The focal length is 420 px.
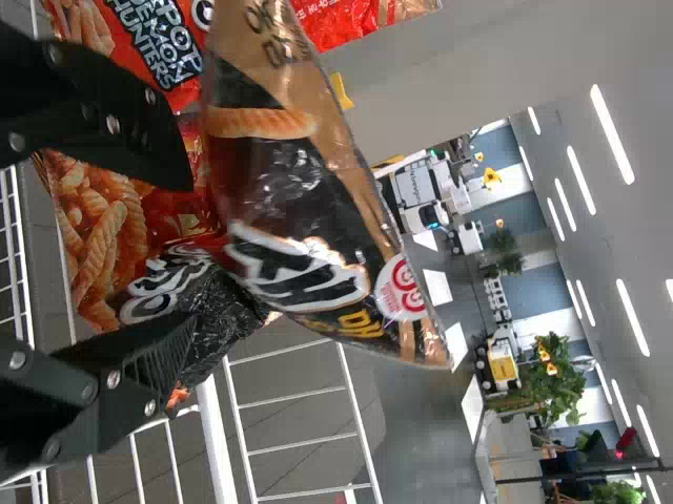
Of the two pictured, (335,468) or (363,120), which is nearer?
(335,468)

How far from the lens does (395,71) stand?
1345mm

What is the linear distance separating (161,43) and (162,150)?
0.132m

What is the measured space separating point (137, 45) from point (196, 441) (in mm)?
406

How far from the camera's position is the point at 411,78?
138.9 centimetres

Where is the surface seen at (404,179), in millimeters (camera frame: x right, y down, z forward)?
(582, -655, 3834)

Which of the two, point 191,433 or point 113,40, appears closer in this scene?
point 113,40

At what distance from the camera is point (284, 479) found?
57.7 centimetres

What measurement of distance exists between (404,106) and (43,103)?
1.561 metres

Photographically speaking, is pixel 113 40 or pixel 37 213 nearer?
pixel 113 40

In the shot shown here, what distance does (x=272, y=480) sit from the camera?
0.555m

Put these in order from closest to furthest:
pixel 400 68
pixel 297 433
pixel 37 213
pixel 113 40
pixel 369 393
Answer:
pixel 113 40 → pixel 37 213 → pixel 297 433 → pixel 369 393 → pixel 400 68

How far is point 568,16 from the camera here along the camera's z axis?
3.951ft

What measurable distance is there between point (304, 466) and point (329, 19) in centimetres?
61.4

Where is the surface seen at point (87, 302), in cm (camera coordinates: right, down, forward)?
(-9.4, 2.0, 15.2)

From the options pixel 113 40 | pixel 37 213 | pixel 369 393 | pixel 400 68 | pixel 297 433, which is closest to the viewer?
pixel 113 40

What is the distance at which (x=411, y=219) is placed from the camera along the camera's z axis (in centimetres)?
383.6

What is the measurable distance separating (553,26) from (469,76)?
0.281 meters

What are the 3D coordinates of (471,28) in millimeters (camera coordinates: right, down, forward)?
(389, -662, 1228)

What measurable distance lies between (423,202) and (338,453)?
321.8 centimetres

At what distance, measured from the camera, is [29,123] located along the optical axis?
8.7cm

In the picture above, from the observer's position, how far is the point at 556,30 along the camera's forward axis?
1.257m

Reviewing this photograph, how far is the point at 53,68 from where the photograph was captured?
0.090 metres
